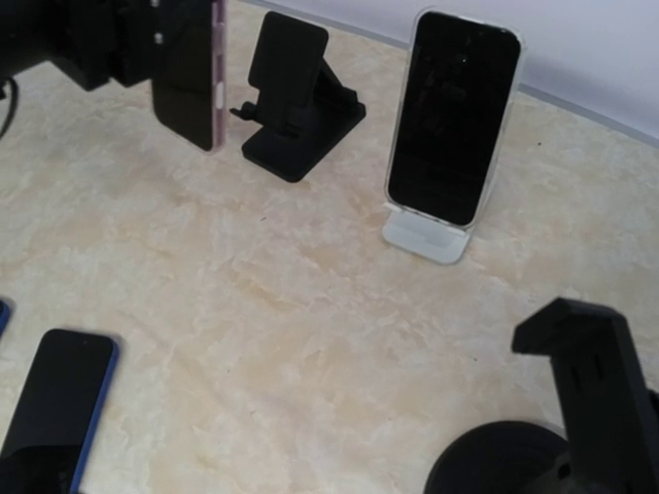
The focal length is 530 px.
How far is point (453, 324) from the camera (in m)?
0.376
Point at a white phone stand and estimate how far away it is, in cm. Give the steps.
Location: (440, 242)
Opposite edges: (385, 224), (466, 248)
Apparent span = √((466 − 385)² + (248 − 224)²) = 84 px
Physical span ≈ 6.7 cm
Distance = focal length × physical span / apparent span = 530 × 6.7 / 84 = 42.3 cm
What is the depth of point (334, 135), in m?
0.487
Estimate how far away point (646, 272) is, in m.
0.382
